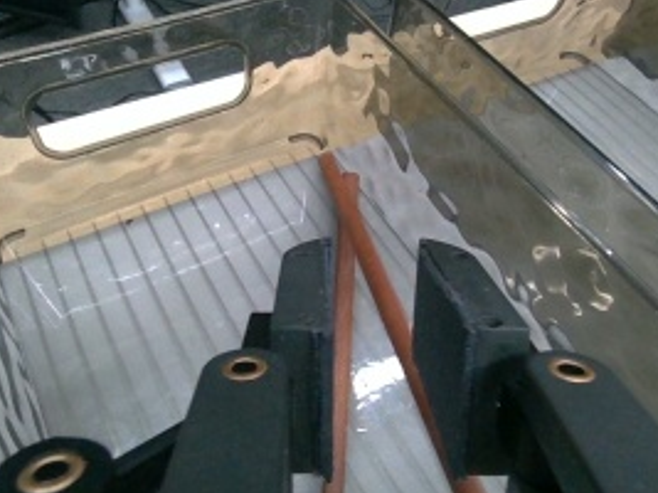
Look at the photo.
What is the range offset of point (331, 235) behind point (449, 102) (millimeters)? Digits only. Answer: 55
What is the range offset of point (646, 188) behind point (503, 220) (millimeters)? Digits only. Answer: 91
What is the range offset of point (168, 161) behind point (358, 366) (millimeters)? Digits only. Answer: 29
Find out if point (282, 203) is farther than 100 millimeters from the camera Answer: yes
